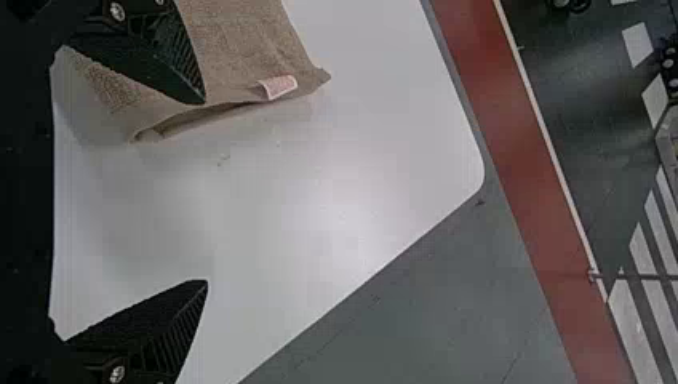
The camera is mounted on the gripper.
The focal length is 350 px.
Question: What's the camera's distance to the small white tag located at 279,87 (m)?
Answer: That's 0.278 m.

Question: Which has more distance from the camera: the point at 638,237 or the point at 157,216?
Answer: The point at 638,237 is further away.

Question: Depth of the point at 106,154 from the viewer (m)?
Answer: Looks like 0.208 m.

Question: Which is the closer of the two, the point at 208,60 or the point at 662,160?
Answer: The point at 208,60 is the nearer one.

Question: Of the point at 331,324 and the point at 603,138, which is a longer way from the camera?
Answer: The point at 603,138, I'd say.

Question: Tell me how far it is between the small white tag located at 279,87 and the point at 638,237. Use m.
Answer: About 4.655 m apart.

